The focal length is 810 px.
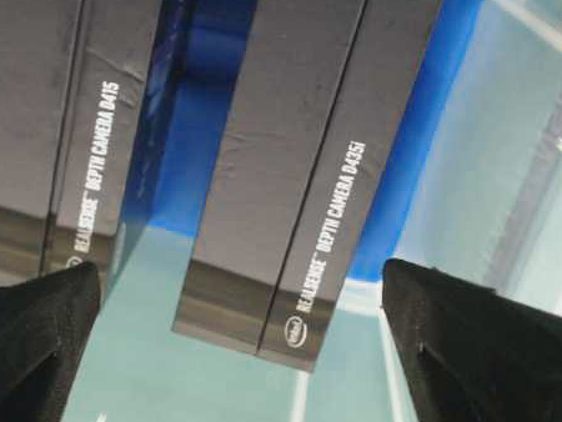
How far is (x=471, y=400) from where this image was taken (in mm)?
128

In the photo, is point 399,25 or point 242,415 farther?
point 242,415

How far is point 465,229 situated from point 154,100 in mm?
116

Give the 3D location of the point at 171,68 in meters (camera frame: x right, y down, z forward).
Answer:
(-0.041, -0.053, 0.304)

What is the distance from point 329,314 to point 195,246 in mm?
50

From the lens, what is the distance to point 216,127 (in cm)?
35.1

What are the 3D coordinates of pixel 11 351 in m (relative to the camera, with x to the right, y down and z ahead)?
(-0.039, 0.021, 0.116)

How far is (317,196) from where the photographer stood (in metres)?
0.258

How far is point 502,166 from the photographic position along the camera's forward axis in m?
0.257

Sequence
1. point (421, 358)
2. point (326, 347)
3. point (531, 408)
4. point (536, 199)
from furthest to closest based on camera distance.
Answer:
point (326, 347)
point (536, 199)
point (421, 358)
point (531, 408)

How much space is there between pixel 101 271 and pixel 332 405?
0.095m

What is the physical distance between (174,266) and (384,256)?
0.092 meters

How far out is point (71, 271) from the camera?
0.147m

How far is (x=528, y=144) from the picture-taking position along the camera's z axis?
0.238m

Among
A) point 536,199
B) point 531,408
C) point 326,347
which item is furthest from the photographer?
point 326,347

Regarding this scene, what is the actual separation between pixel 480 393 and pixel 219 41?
247 mm

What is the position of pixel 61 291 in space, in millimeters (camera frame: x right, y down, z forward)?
(-37, 14, 134)

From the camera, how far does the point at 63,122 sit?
25.6 centimetres

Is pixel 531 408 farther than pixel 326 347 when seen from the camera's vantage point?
No

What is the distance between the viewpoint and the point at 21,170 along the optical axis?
26.2 cm

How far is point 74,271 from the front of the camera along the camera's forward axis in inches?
5.82

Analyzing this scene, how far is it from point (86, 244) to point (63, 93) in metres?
0.051

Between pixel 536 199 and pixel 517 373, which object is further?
pixel 536 199
